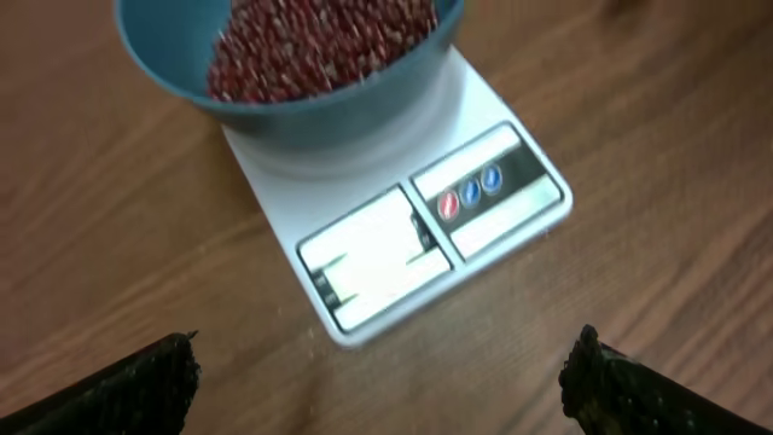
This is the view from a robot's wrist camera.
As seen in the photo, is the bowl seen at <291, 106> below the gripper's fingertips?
no
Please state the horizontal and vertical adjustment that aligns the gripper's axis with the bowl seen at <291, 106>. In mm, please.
left: 35 mm and up: 45 mm
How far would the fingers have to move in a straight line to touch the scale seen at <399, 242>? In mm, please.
118 mm
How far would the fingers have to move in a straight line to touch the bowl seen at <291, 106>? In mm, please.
97 mm
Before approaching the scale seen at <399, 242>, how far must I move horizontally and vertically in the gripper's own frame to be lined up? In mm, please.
right: 7 mm and down: 32 mm
